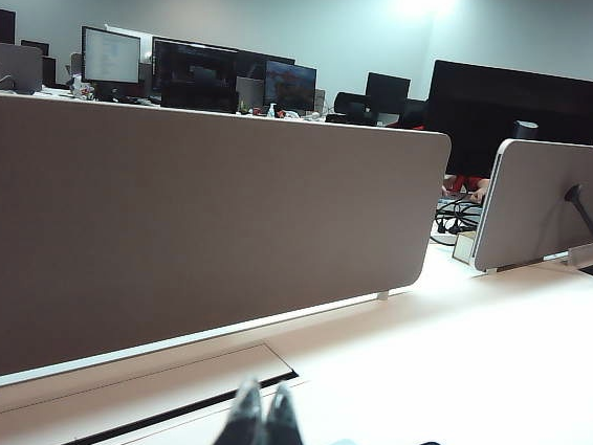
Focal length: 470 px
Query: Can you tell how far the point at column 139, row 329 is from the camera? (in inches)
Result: 26.1in
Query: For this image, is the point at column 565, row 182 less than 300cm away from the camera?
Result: yes
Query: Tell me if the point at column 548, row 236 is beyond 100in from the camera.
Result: no
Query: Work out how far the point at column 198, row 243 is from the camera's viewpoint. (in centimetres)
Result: 66.5cm
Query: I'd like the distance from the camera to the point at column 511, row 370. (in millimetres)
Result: 763mm
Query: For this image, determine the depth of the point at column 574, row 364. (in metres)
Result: 0.805m
